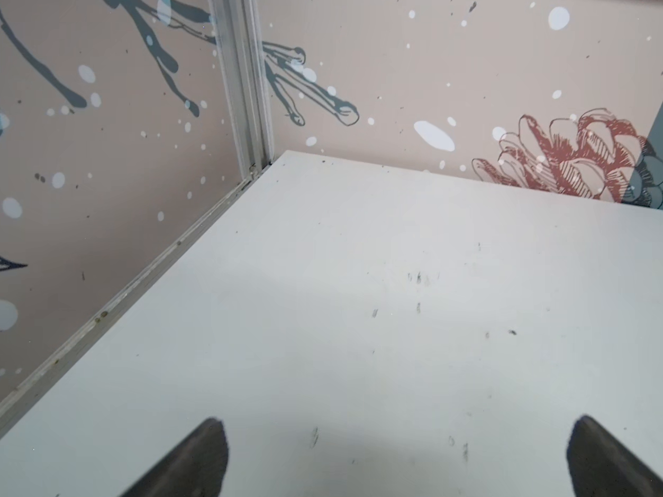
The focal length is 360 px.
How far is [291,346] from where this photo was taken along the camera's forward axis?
295mm

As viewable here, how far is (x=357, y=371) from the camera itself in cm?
27.3

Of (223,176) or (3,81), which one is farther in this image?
(223,176)

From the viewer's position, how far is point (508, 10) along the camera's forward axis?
1.252 ft

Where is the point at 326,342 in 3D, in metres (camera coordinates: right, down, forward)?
(-0.001, 0.070, 0.294)

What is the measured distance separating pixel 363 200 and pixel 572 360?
11.18 inches

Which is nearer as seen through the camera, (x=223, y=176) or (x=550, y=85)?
(x=550, y=85)

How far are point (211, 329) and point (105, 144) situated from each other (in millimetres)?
199

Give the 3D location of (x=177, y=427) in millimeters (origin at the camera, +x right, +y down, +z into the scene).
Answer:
(-95, 107, 256)

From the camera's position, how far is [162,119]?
429mm

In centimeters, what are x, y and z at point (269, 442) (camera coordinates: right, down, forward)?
(-3.6, 11.4, 24.2)

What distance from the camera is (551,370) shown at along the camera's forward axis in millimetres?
259

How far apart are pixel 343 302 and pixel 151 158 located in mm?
264

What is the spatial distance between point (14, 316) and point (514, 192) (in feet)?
1.731

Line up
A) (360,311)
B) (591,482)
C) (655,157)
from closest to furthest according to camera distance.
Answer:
1. (591,482)
2. (360,311)
3. (655,157)

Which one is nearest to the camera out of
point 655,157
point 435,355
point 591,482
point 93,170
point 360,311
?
point 591,482

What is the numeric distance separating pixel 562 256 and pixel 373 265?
0.690ft

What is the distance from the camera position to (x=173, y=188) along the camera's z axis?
0.463m

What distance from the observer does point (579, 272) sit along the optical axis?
33.6 cm

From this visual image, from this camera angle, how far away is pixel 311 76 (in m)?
0.504

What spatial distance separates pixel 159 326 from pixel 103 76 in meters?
0.219

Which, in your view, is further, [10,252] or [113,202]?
[113,202]

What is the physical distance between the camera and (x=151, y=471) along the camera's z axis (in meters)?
0.085
